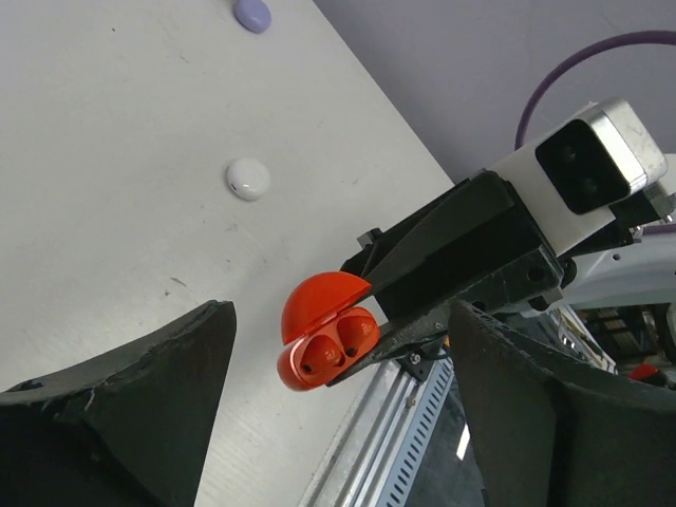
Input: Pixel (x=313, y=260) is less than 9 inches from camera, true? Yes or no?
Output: no
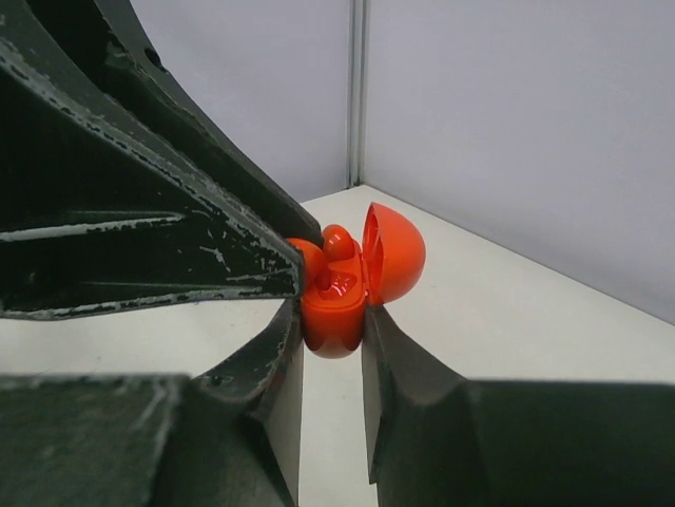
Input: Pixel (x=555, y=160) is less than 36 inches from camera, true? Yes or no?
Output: yes
